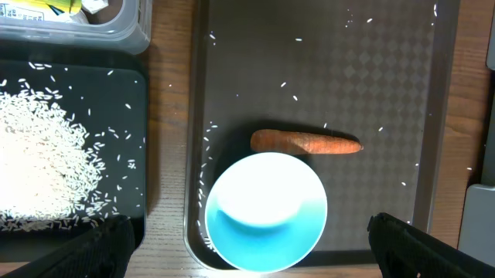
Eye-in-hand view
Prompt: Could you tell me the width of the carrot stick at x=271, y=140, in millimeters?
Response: 22 mm

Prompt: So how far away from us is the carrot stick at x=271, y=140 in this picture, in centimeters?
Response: 27.5 cm

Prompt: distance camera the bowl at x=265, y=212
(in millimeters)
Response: 284 mm

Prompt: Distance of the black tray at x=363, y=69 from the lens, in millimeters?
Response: 292 mm

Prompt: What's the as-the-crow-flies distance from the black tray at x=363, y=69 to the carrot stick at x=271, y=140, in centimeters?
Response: 13.8 cm

